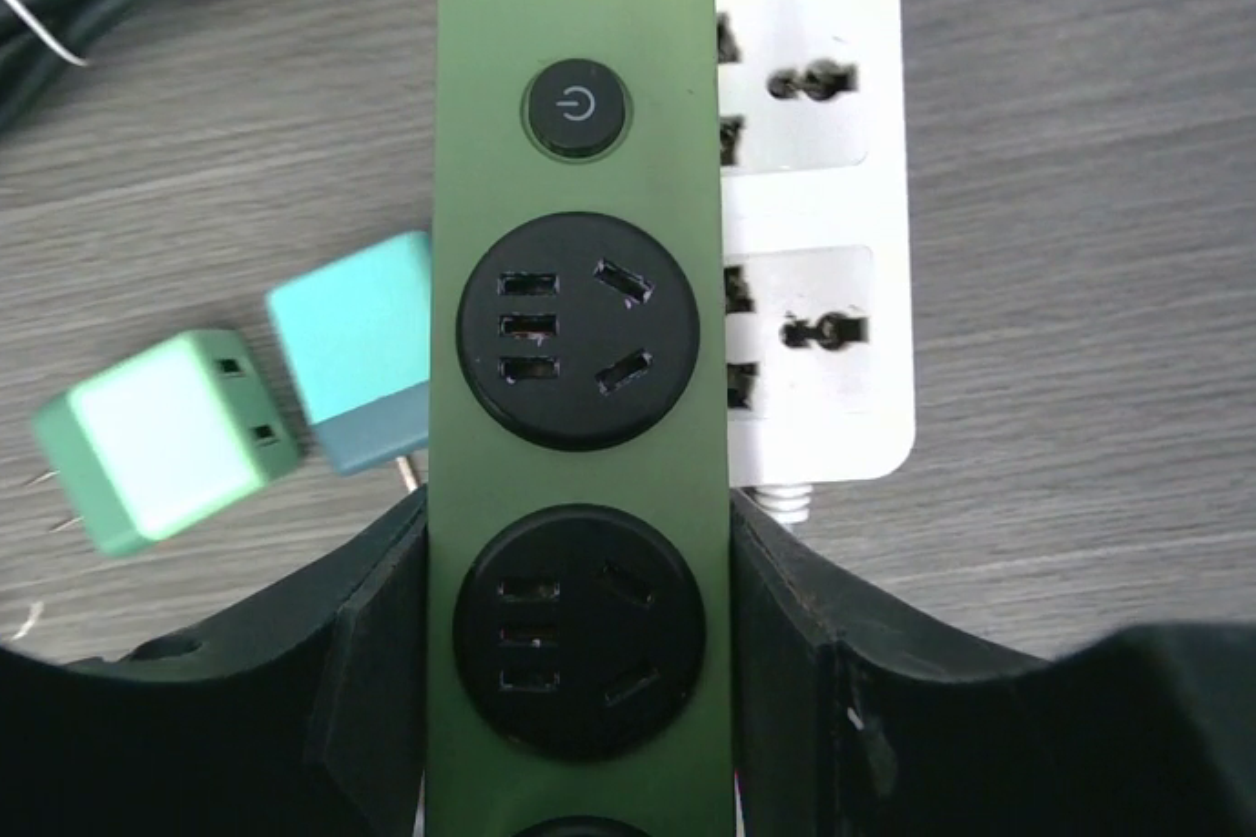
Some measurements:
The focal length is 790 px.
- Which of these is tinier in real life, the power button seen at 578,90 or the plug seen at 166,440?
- The power button.
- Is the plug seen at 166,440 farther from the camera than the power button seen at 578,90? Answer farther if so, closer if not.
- Farther.
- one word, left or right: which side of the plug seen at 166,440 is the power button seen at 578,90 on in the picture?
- Right.
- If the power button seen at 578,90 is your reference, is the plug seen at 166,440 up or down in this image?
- Down.
